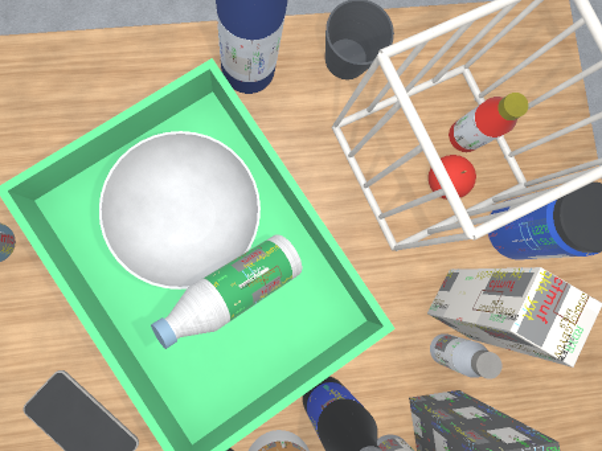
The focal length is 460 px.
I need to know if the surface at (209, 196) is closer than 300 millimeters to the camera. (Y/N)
N

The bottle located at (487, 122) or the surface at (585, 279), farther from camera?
surface at (585, 279)

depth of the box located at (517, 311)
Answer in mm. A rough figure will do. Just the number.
461

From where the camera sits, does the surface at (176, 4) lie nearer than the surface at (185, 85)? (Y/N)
N

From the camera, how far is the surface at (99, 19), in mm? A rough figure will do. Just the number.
1293

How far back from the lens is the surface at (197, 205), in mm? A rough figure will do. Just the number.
614

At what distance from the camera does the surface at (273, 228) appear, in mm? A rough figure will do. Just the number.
629

